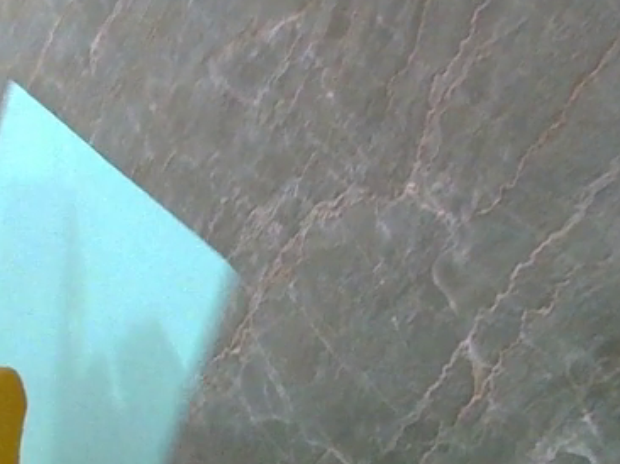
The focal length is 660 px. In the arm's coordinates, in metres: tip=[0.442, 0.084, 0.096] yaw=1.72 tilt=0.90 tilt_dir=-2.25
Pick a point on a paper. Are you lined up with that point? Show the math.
Paper: pixel (85, 288)
Where the gripper would land, going straight down: (568, 346)
Error right in the picture: about -0.206 m
Error up in the picture: about 0.009 m
Picture right, in the arm's axes = (cos(yaw), sin(yaw)) = (cos(1.72), sin(1.72)) = (-0.149, 0.989)
Picture up, in the arm's axes = (-sin(yaw), cos(yaw)) = (-0.989, -0.149)
Move = error right * picture right + error up * picture up = -0.206 * (-0.149, 0.989) + 0.009 * (-0.989, -0.149) = (0.022, -0.205) m
Goal = tip + move = (0.442, 0.084) + (0.022, -0.205) = (0.464, -0.121) m
Distance to move = sqrt(0.022^2 + (-0.205)^2) = 0.206 m
Lined up (within 0.02 m)? 0.206 >= 0.02, so no
